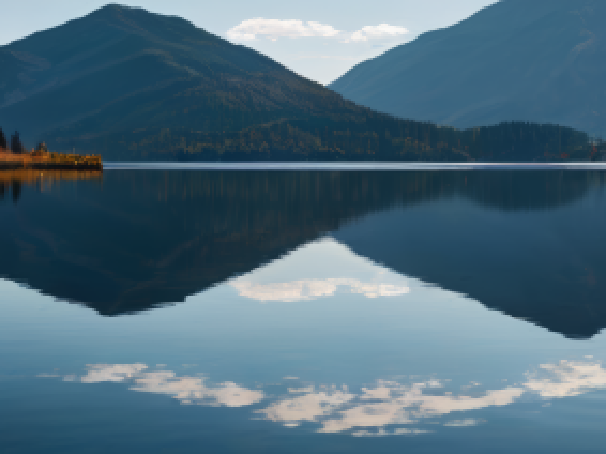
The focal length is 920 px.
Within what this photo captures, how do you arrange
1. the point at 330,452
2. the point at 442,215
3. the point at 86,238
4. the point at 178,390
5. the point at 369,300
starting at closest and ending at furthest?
the point at 330,452 < the point at 178,390 < the point at 369,300 < the point at 86,238 < the point at 442,215

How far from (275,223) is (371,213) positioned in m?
13.7

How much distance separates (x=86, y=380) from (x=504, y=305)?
14987 mm

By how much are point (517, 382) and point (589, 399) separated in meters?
2.03

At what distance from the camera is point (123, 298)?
108ft

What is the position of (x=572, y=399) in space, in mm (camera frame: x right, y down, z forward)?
(5428, 3466, 18142)

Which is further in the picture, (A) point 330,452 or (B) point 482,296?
(B) point 482,296

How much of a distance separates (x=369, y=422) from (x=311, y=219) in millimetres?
53194

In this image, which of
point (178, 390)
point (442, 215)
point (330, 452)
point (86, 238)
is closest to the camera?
point (330, 452)

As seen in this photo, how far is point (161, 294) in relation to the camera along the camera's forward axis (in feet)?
111

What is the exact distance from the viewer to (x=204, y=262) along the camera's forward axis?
43516mm

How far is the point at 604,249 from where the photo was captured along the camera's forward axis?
47328 millimetres

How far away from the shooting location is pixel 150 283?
120ft

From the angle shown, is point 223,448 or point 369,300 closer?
point 223,448

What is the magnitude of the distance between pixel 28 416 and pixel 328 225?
46126mm

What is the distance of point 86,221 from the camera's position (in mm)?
68687

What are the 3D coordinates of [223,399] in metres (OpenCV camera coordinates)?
(-1.46, 3.34, 18.67)

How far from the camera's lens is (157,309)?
99.8ft

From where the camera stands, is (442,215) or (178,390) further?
(442,215)

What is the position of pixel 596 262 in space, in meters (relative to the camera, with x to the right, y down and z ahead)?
(13.76, 1.70, 41.81)

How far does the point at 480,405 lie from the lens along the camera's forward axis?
1780 centimetres

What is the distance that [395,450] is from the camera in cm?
1506

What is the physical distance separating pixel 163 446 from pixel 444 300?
17.3 m
